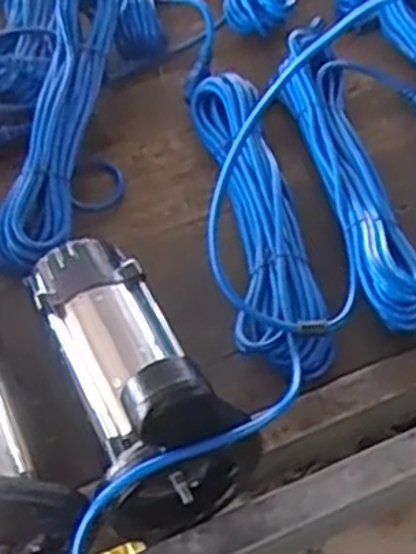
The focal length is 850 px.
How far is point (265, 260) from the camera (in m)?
0.74
